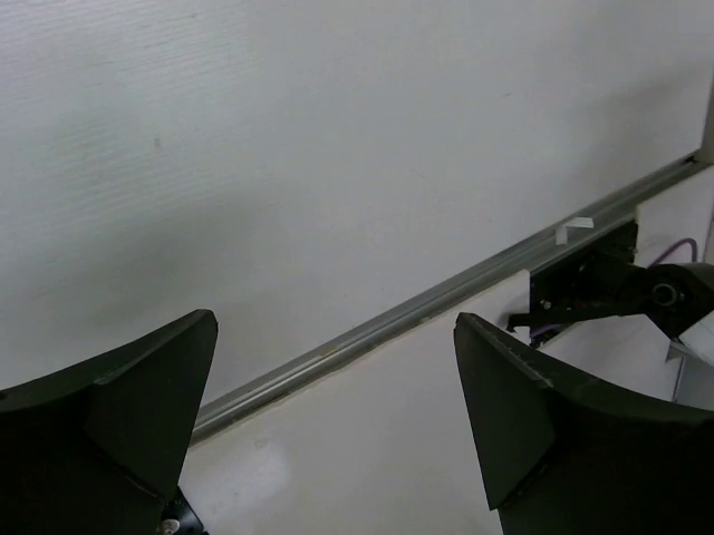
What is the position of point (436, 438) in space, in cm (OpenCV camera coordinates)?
(10.5, 19.9, 52.1)

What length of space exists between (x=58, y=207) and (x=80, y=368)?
0.210 metres

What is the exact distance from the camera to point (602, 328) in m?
0.630

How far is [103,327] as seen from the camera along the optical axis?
0.296 m

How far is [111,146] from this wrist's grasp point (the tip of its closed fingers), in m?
0.199

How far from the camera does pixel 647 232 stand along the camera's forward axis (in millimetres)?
590

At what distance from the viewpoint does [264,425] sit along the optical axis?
0.389 meters

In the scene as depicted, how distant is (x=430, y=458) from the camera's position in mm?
529

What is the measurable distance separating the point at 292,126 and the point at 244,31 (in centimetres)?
6.6

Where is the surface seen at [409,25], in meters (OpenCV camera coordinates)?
(0.046, -0.184, 0.325)

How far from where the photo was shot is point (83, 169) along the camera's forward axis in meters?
0.257

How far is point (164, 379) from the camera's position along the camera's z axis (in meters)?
0.109

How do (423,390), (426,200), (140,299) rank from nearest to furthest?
(140,299)
(426,200)
(423,390)

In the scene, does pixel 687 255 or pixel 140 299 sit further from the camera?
pixel 687 255

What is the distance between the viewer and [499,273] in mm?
476

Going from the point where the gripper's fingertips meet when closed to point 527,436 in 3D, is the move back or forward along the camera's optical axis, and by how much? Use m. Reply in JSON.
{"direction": "back", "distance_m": 0.062}

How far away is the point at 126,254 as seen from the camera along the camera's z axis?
0.286 metres

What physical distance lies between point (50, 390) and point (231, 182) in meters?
0.240

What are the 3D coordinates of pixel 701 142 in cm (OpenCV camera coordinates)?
(47.9, -17.6, 58.8)

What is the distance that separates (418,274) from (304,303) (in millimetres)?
120

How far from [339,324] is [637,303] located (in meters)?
0.325

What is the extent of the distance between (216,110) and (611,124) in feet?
1.411

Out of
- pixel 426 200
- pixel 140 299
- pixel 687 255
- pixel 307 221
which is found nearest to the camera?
pixel 140 299

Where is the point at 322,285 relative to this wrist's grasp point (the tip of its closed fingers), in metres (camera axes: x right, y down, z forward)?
(-0.016, -0.005, 0.222)

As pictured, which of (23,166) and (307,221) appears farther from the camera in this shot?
(307,221)

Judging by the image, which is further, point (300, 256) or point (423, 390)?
point (423, 390)

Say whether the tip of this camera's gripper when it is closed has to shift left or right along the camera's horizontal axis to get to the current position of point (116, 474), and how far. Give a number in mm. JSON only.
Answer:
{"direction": "left", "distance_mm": 42}
